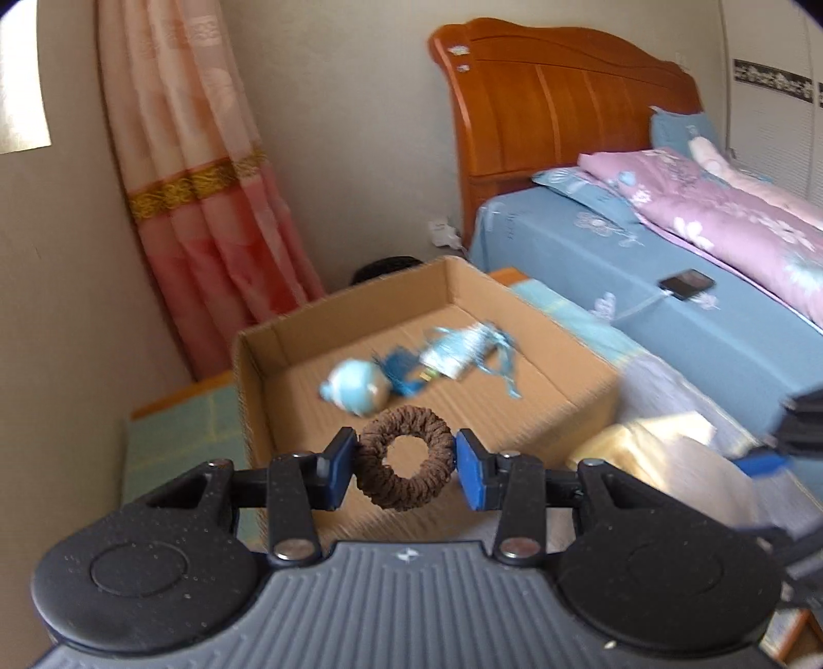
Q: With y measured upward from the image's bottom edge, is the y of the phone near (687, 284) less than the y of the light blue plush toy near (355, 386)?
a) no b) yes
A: a) no
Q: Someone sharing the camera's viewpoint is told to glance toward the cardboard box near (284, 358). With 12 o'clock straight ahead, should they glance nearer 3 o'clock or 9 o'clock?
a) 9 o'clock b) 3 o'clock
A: a) 9 o'clock
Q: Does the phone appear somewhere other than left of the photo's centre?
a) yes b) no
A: a) yes
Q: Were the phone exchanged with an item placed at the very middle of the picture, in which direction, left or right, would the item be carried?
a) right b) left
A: a) right
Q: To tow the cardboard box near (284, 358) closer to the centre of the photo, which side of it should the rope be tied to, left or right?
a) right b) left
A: a) right
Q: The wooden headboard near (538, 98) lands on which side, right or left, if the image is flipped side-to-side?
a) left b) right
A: a) left
